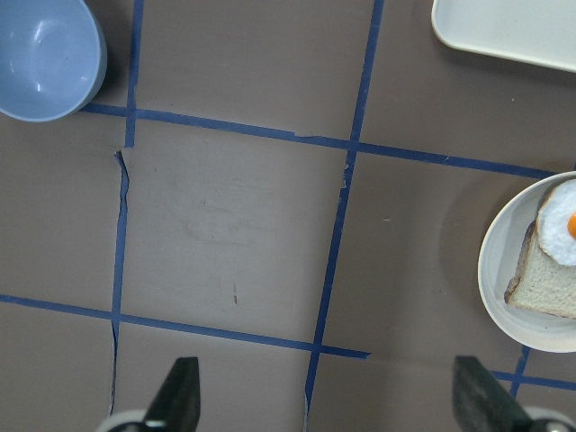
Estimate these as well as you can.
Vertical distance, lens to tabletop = 18.0 inches
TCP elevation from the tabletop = 12.3 inches
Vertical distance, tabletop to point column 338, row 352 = 0.0 inches
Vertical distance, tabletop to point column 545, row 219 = 1.0 inches
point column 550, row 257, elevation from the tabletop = 0.9 inches
